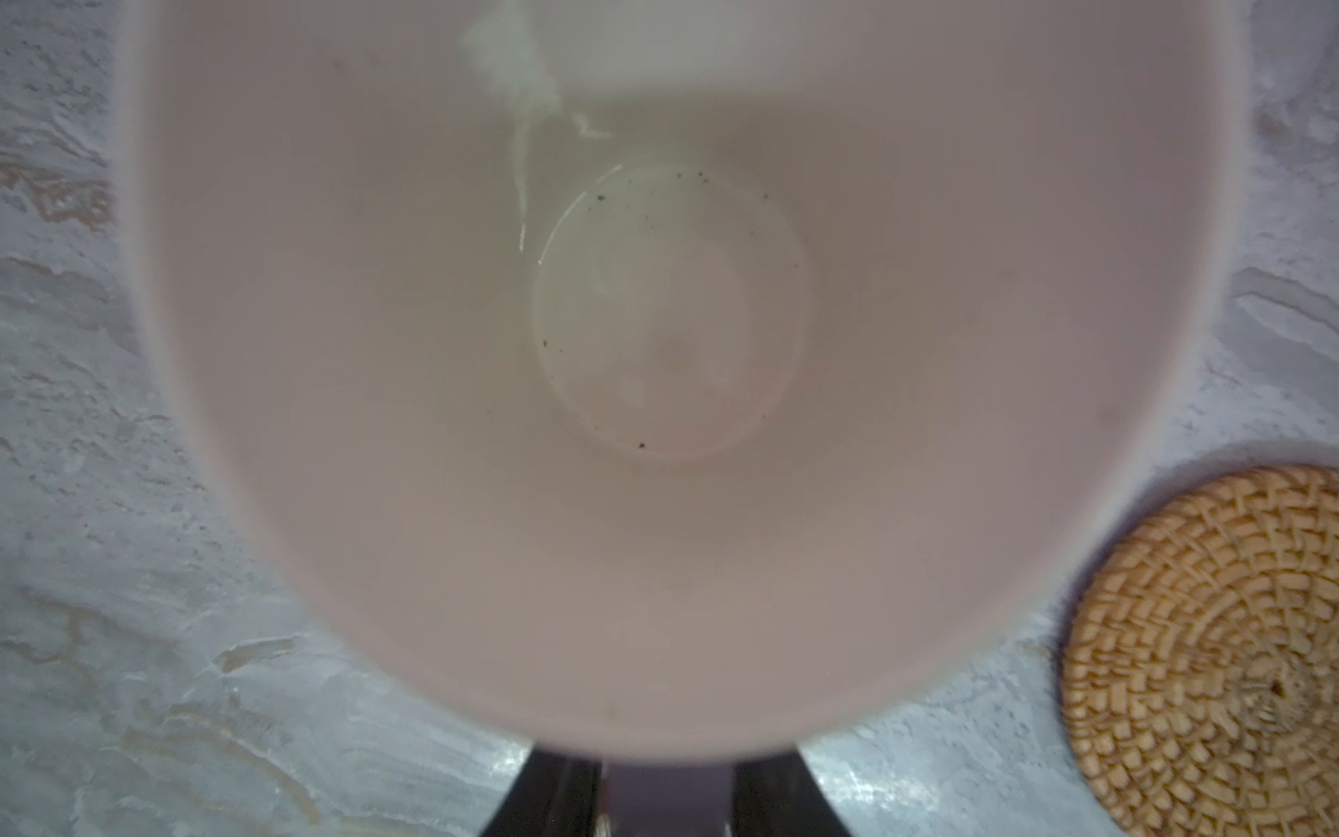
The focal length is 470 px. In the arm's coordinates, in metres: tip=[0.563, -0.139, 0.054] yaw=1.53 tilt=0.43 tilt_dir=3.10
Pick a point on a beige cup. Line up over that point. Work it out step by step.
Beige cup: pixel (671, 333)
Going straight down, the gripper lands at: (665, 604)
Error right in the image ≈ 0.002 m
Error up in the image ≈ 0.068 m
Image right, in the arm's axes = (cos(yaw), sin(yaw)) = (cos(1.53), sin(1.53)) = (0.041, 0.999)
Image up, in the arm's axes = (-sin(yaw), cos(yaw)) = (-0.999, 0.041)
Move = error right · image right + error up · image up = 0.002 · (0.041, 0.999) + 0.068 · (-0.999, 0.041) = (-0.068, 0.005) m
New position = tip + move = (0.563, -0.139) + (-0.068, 0.005) = (0.495, -0.134) m
Length of the move = √((-0.068)² + 0.005²) = 0.068 m
Lined up before moving (within 0.02 m)? 0.068 ≥ 0.02, so no
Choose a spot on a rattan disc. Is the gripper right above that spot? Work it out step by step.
Rattan disc: pixel (1201, 655)
Going straight down, the gripper lands at: (665, 604)
Error right in the image ≈ 0.141 m
Error up in the image ≈ -0.012 m
Image right, in the arm's axes = (cos(yaw), sin(yaw)) = (cos(1.53), sin(1.53)) = (0.041, 0.999)
Image up, in the arm's axes = (-sin(yaw), cos(yaw)) = (-0.999, 0.041)
Move = error right · image right + error up · image up = 0.141 · (0.041, 0.999) + (-0.012) · (-0.999, 0.041) = (0.018, 0.140) m
New position = tip + move = (0.563, -0.139) + (0.018, 0.140) = (0.581, 0.001) m
Length of the move = √(0.018² + 0.140²) = 0.141 m
Lined up (within 0.02 m)? 0.141 ≥ 0.02, so no
